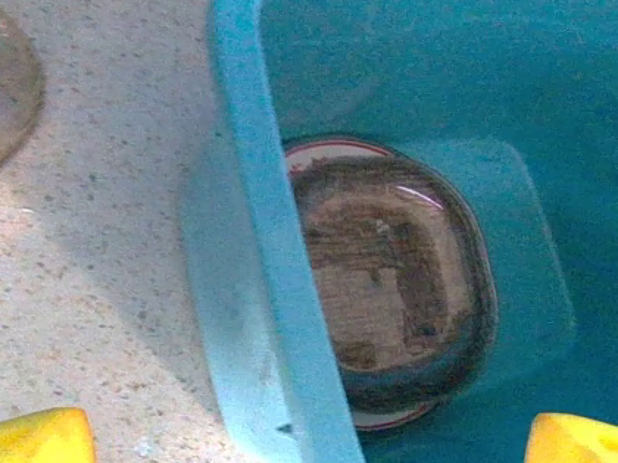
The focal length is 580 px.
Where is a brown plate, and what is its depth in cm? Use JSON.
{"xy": [395, 280], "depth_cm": 34.4}
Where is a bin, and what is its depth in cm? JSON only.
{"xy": [271, 322], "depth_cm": 16.1}
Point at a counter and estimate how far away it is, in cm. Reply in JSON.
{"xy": [124, 322], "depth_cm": 31.6}
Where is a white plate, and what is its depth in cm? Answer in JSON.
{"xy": [378, 421], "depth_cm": 31.5}
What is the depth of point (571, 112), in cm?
40.9
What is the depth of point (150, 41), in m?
0.364
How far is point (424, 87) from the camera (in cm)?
33.3
